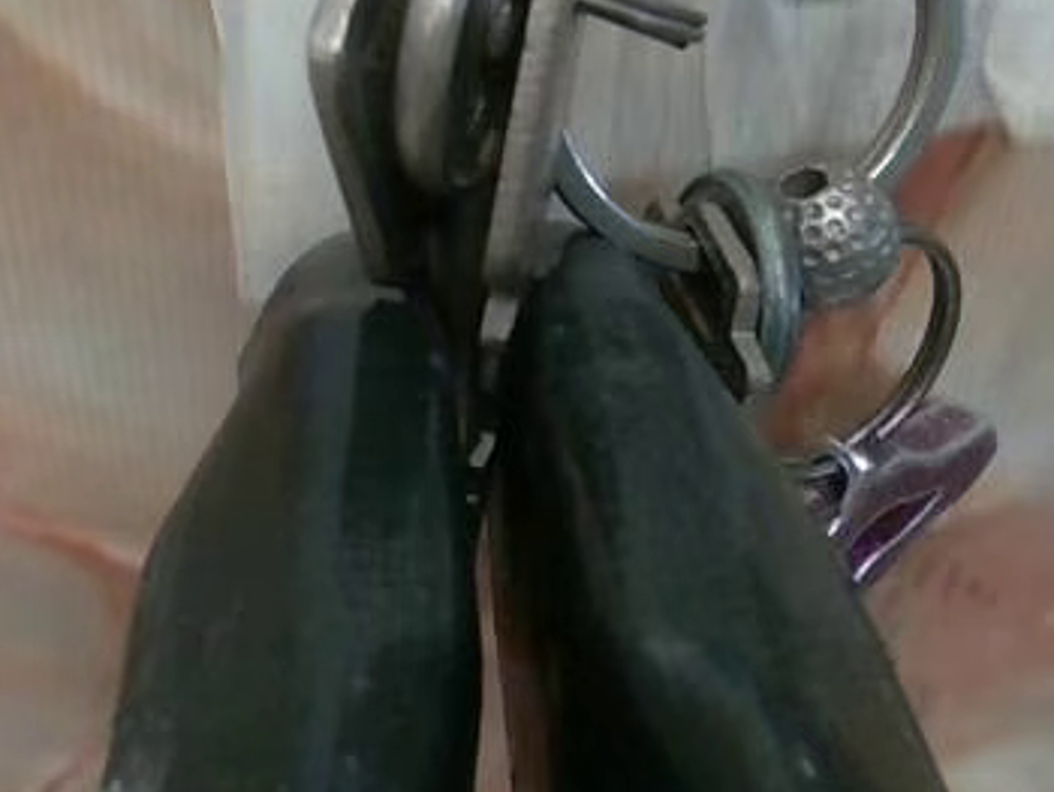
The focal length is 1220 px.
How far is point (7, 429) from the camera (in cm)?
12.3
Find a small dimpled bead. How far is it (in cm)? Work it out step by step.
Pixel: (841, 212)
Edges: (833, 174), (858, 298)
Apparent span = √((858 - 833)² + (298 - 174)²) = 126 px
Real span ≈ 1.1 cm
Distance = focal length × real span / apparent span = 1220 × 1.1 / 126 = 10.7 cm
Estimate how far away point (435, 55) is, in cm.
8.4
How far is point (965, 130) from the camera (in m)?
0.113
